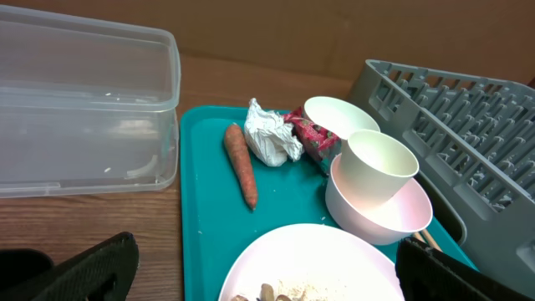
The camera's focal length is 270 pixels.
Which direction, left or right, do you sweep the red wrapper to get it farther from the gripper, as the camera sees it?
(A) right (B) left
(A) right

Should a rope on the pink bowl located at 380,212 be pulled rightwards to centre it in the frame?
(A) yes (B) no
(B) no

